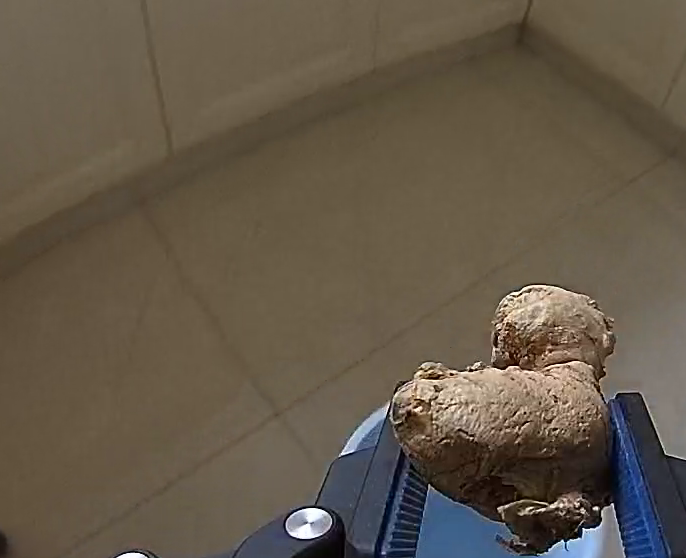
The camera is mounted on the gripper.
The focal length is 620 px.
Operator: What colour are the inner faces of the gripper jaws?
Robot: The inner faces of the gripper jaws are blue.
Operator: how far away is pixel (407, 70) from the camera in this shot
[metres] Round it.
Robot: The camera is 1.27 m from pixel (407, 70).
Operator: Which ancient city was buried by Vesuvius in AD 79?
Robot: Pompeii
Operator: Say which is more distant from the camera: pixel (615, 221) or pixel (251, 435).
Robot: Pixel (615, 221), by depth.
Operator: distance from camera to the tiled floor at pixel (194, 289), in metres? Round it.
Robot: About 1.04 m.
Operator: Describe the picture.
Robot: A gripper with black and blue jaws holds a knobbly, tan, root-like object above a beige tiled floor near a corner of the room.
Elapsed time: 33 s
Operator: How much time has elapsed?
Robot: 33 seconds
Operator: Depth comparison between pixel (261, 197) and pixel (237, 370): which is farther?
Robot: Pixel (261, 197) is more distant.
